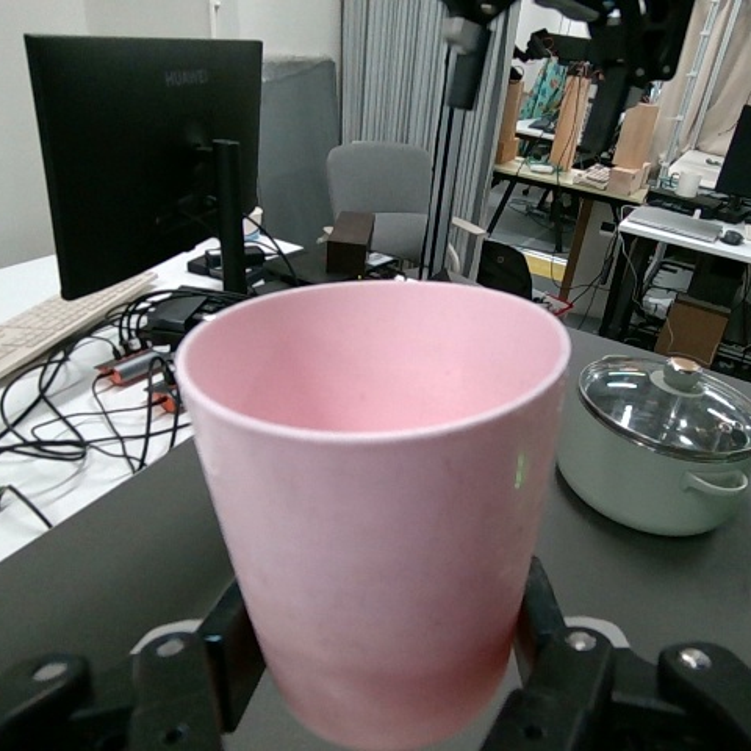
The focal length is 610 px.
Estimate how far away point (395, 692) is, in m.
0.113
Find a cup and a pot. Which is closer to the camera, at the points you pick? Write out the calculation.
Cup: at (382, 501), depth ≈ 8.7 cm
Pot: at (664, 446), depth ≈ 68.2 cm
Comparison: 8.7 < 68.2
Answer: cup
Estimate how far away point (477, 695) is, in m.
0.124
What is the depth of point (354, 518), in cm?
8.8
